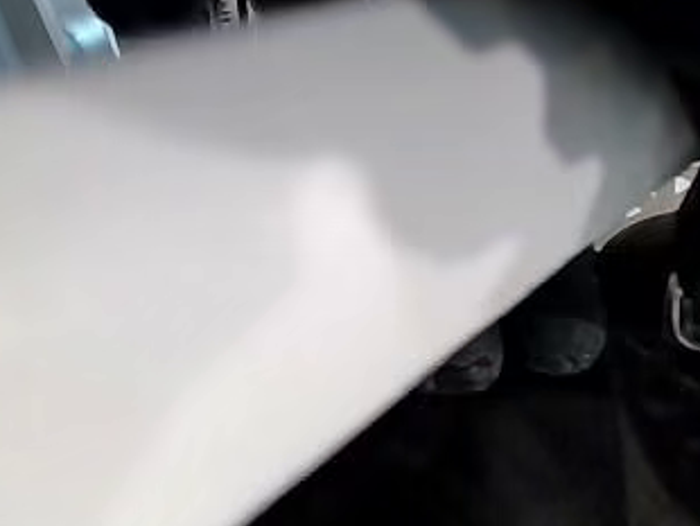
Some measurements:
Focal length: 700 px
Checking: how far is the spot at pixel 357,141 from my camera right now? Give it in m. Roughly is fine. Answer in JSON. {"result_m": 0.06}
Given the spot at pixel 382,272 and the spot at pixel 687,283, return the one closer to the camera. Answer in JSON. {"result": "spot at pixel 382,272"}
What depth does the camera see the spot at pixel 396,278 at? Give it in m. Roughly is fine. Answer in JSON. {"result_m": 0.07}
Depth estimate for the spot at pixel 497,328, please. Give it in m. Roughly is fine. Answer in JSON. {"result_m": 0.11}
